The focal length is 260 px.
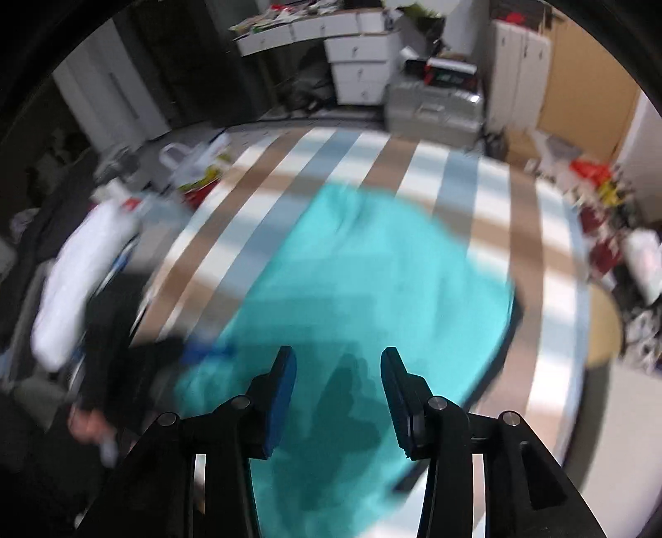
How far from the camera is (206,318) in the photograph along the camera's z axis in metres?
0.306

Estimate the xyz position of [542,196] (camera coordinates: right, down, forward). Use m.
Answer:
(0.340, -0.145, 0.306)

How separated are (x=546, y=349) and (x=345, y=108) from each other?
1578 millimetres

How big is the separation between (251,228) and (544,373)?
436mm

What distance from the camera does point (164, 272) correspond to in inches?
14.08

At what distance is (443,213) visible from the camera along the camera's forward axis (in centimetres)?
31.2

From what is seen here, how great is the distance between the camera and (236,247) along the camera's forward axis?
352mm

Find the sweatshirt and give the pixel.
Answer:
[372, 272]

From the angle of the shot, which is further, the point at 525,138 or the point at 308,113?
the point at 308,113

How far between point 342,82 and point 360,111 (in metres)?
0.228

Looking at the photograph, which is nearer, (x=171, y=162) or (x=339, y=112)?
(x=171, y=162)

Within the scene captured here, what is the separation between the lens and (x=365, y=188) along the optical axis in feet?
1.158

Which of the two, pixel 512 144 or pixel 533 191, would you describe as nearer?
pixel 533 191

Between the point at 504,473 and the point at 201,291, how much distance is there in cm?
37.2

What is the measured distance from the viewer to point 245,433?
7.0 cm

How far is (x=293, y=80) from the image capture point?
120.5 centimetres

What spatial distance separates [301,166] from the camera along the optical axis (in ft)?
1.337

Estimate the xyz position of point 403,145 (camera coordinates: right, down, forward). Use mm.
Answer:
(117, -246, 398)
